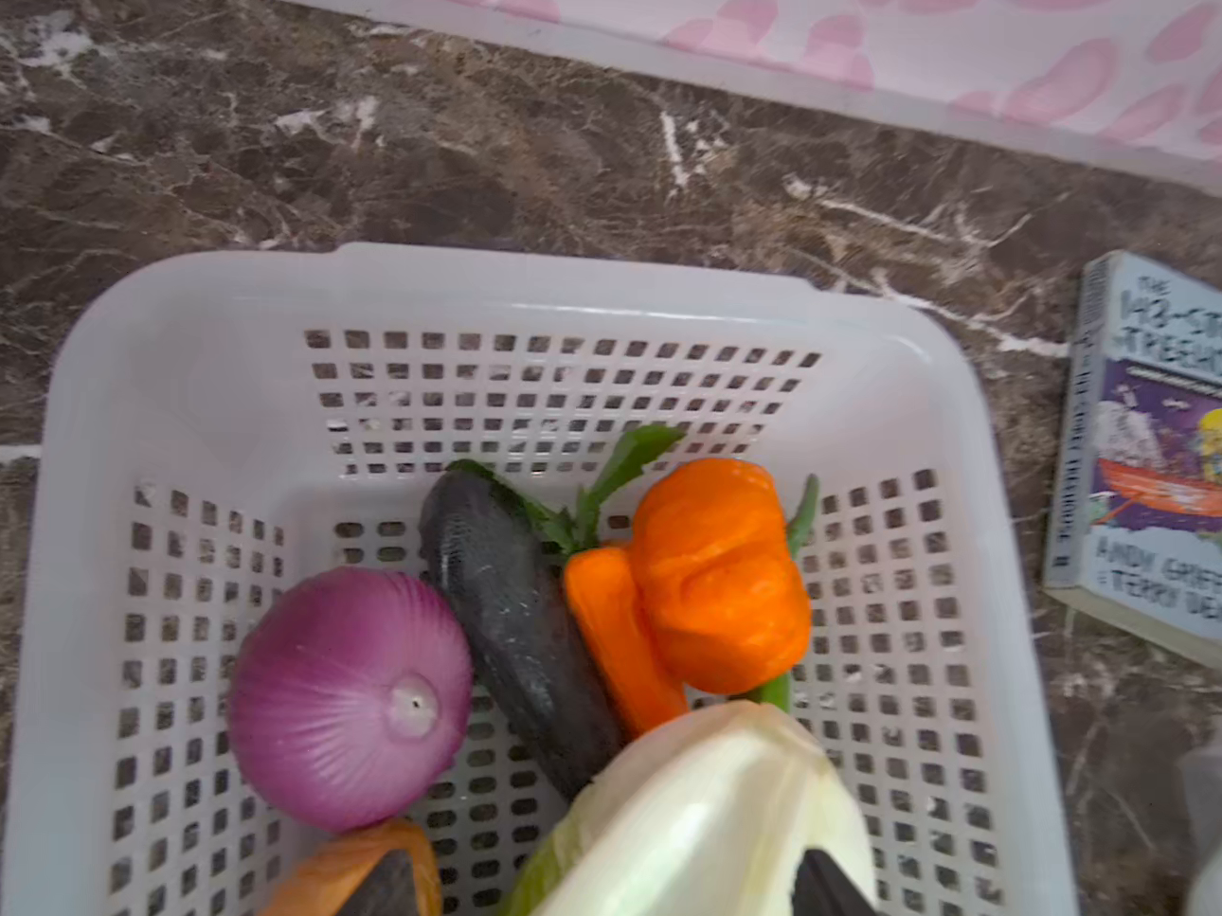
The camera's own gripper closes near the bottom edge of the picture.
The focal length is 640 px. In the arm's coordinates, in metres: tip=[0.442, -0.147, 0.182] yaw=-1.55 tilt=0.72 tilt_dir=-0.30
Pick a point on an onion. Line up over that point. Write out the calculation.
Onion: pixel (351, 696)
Going straight down, the gripper lands at: (481, 754)
Offset right in the image ≈ -0.045 m
Offset up in the image ≈ 0.024 m
Image right, in the arm's axes = (cos(yaw), sin(yaw)) = (cos(-1.55), sin(-1.55)) = (0.021, -1.000)
Image up, in the arm's axes = (-sin(yaw), cos(yaw)) = (1.000, 0.021)
Move = offset right * image right + offset up * image up = -0.045 * (0.021, -1.000) + 0.024 * (1.000, 0.021) = (0.023, 0.046) m
New position = tip + move = (0.442, -0.147) + (0.023, 0.046) = (0.465, -0.101) m
Length of the move = sqrt(0.023^2 + 0.046^2) = 0.051 m
Already lined up (within 0.02 m)? 0.051 >= 0.02, so no
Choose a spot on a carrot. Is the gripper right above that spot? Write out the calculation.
Carrot: pixel (617, 633)
Going straight down, the gripper lands at: (481, 754)
Offset right in the image ≈ 0.043 m
Offset up in the image ≈ 0.042 m
Image right, in the arm's axes = (cos(yaw), sin(yaw)) = (cos(-1.55), sin(-1.55)) = (0.021, -1.000)
Image up, in the arm's axes = (-sin(yaw), cos(yaw)) = (1.000, 0.021)
Move = offset right * image right + offset up * image up = 0.043 * (0.021, -1.000) + 0.042 * (1.000, 0.021) = (0.043, -0.042) m
New position = tip + move = (0.442, -0.147) + (0.043, -0.042) = (0.485, -0.189) m
Length of the move = sqrt(0.043^2 + (-0.042)^2) = 0.060 m
Lined up (within 0.02 m)? 0.060 >= 0.02, so no
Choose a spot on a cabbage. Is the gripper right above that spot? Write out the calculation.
Cabbage: pixel (680, 800)
Going straight down, the gripper lands at: (481, 754)
Offset right in the image ≈ 0.041 m
Offset up in the image ≈ -0.002 m
Image right, in the arm's axes = (cos(yaw), sin(yaw)) = (cos(-1.55), sin(-1.55)) = (0.021, -1.000)
Image up, in the arm's axes = (-sin(yaw), cos(yaw)) = (1.000, 0.021)
Move = offset right * image right + offset up * image up = 0.041 * (0.021, -1.000) + (-0.002) * (1.000, 0.021) = (-0.001, -0.041) m
New position = tip + move = (0.442, -0.147) + (-0.001, -0.041) = (0.441, -0.188) m
Length of the move = sqrt((-0.001)^2 + (-0.041)^2) = 0.041 m
Lined up (within 0.02 m)? 0.041 >= 0.02, so no
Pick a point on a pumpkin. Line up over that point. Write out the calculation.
Pumpkin: pixel (721, 576)
Going straight down, the gripper lands at: (481, 754)
Offset right in the image ≈ 0.067 m
Offset up in the image ≈ 0.058 m
Image right, in the arm's axes = (cos(yaw), sin(yaw)) = (cos(-1.55), sin(-1.55)) = (0.021, -1.000)
Image up, in the arm's axes = (-sin(yaw), cos(yaw)) = (1.000, 0.021)
Move = offset right * image right + offset up * image up = 0.067 * (0.021, -1.000) + 0.058 * (1.000, 0.021) = (0.059, -0.066) m
New position = tip + move = (0.442, -0.147) + (0.059, -0.066) = (0.501, -0.213) m
Length of the move = sqrt(0.059^2 + (-0.066)^2) = 0.089 m
Already lined up (within 0.02 m)? 0.089 >= 0.02, so no
